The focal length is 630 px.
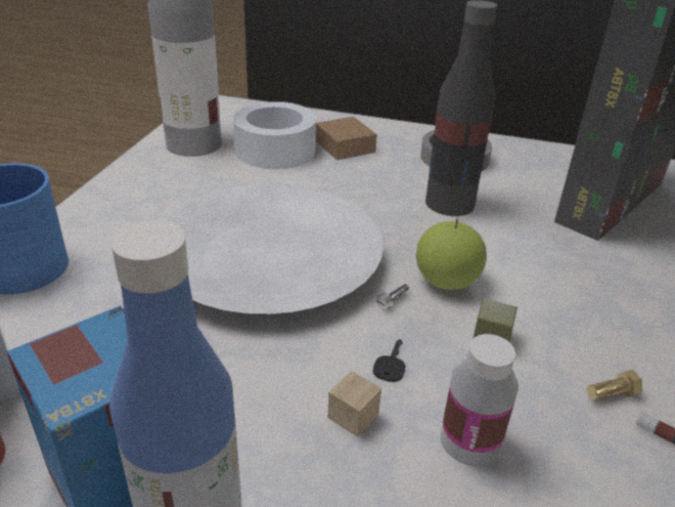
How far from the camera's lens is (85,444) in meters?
0.341

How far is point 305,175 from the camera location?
2.627ft

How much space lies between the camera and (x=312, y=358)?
53.3 centimetres

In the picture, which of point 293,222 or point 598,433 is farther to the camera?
point 293,222

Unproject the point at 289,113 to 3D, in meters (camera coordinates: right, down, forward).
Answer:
(-0.065, -0.193, 0.860)

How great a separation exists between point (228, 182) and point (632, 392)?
502 millimetres

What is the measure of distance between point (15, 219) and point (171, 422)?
1.141ft

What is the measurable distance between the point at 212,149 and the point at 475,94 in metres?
0.365

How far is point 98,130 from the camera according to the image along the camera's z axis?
238.1 centimetres

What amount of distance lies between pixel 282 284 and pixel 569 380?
27.1 centimetres

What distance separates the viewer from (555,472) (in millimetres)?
450

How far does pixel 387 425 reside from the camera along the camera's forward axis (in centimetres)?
47.9

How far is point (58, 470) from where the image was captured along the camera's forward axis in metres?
0.359

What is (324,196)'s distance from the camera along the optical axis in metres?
0.717

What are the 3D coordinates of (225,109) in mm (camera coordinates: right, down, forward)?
(-174, -224, 968)
